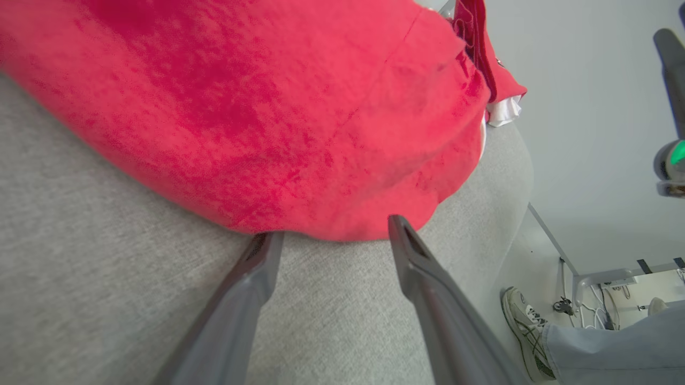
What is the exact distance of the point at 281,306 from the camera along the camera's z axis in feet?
0.36

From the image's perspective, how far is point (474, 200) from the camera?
23.8 cm

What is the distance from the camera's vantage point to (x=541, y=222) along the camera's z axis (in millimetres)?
830

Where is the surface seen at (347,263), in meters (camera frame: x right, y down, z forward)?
(0.003, 0.030, 0.136)

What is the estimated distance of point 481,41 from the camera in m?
0.24

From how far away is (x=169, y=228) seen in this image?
0.10 metres

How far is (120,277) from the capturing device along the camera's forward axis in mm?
87

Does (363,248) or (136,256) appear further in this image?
(363,248)

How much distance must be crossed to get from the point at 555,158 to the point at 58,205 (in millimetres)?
977

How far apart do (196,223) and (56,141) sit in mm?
52

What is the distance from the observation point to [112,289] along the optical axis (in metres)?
0.09

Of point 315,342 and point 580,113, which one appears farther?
point 580,113

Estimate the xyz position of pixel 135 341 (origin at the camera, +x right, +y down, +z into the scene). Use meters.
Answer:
(-0.068, 0.045, 0.083)

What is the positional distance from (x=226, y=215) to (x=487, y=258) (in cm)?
22.2

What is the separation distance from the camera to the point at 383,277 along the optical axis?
0.15 metres

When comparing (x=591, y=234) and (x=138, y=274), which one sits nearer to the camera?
(x=138, y=274)
